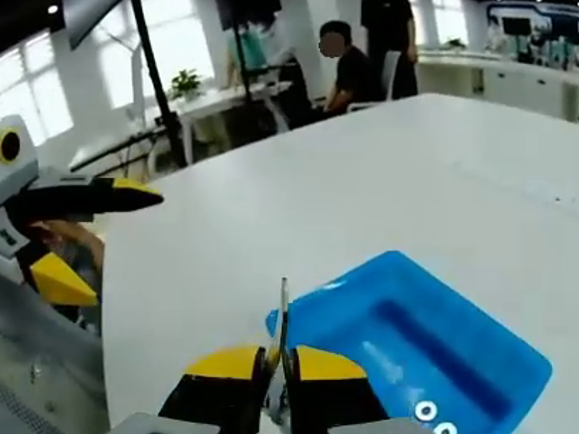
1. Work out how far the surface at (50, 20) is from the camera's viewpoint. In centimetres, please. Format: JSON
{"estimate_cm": 242.9}
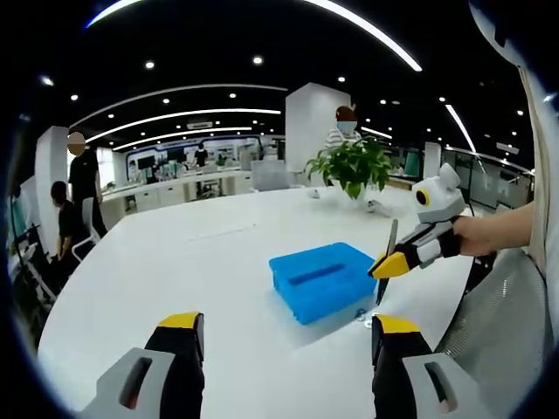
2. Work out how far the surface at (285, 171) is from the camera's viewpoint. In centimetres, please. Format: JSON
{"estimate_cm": 222.6}
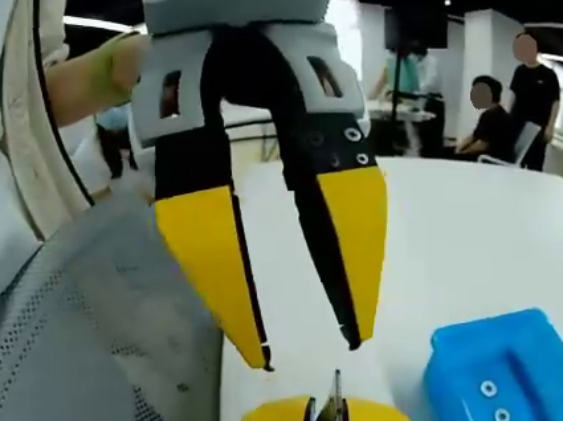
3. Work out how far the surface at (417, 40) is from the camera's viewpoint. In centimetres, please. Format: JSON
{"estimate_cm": 135.0}
